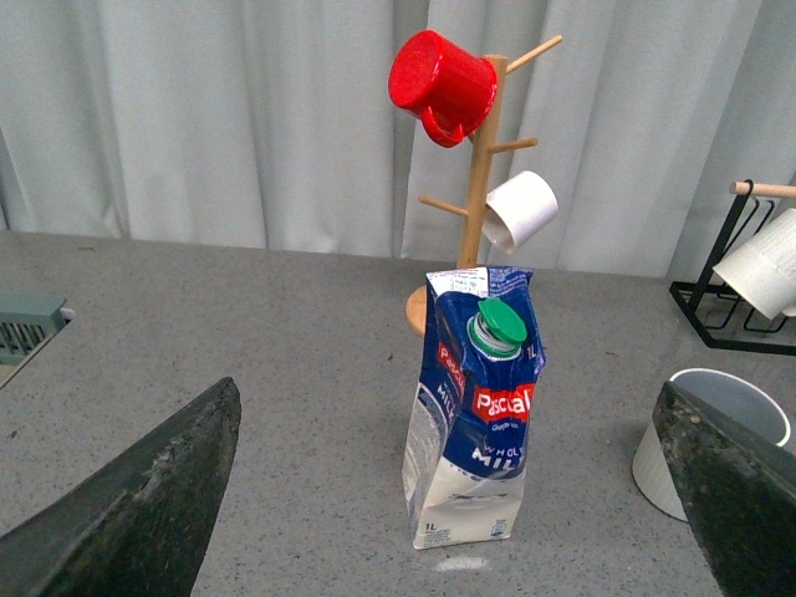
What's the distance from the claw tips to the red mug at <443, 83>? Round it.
approximately 36 centimetres
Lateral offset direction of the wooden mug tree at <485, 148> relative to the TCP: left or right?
right
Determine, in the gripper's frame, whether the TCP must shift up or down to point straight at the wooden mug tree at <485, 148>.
down
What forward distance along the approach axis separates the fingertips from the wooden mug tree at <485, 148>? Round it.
approximately 41 centimetres
